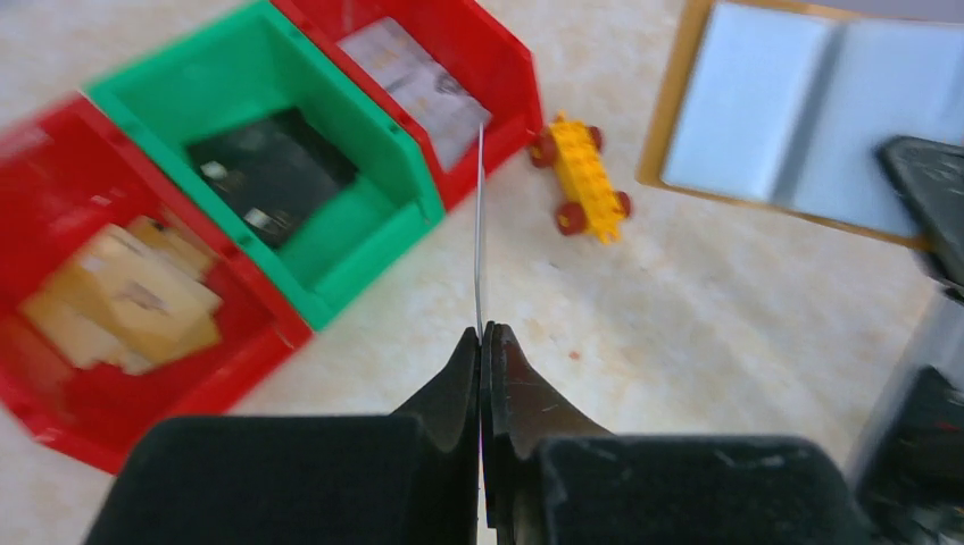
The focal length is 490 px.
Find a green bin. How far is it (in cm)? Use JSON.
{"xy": [242, 70], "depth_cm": 33.1}
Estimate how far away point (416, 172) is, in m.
0.32
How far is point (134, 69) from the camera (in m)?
0.28
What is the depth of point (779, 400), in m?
0.43
